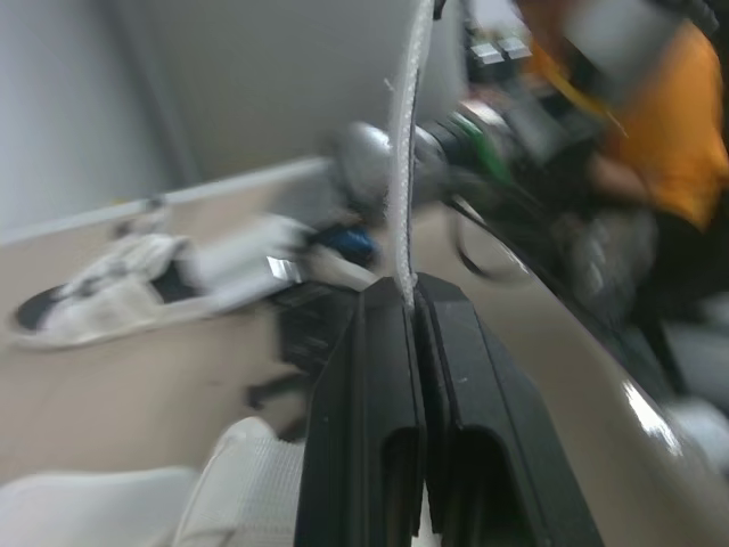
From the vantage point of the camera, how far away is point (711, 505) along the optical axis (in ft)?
0.611

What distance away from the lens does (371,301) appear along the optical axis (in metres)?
0.077

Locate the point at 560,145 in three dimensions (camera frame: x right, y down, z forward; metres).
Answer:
(0.140, -0.091, 0.316)

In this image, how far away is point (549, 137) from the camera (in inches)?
12.32

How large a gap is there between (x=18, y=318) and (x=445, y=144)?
0.404m

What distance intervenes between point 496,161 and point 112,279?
0.337 metres

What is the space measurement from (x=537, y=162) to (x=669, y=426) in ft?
0.623

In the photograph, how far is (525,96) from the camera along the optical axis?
31.4 centimetres

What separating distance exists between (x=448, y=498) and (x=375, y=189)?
0.226 meters

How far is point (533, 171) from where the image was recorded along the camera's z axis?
32.7 cm

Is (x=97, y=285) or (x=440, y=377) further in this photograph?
(x=97, y=285)

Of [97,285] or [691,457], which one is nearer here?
[691,457]

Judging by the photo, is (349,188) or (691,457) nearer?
(691,457)

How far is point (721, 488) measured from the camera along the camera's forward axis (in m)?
0.191

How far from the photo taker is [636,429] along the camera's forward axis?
8.81 inches

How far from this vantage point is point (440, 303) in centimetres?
7.5

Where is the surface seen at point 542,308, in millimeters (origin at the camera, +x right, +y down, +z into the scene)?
(134, 27, 337)
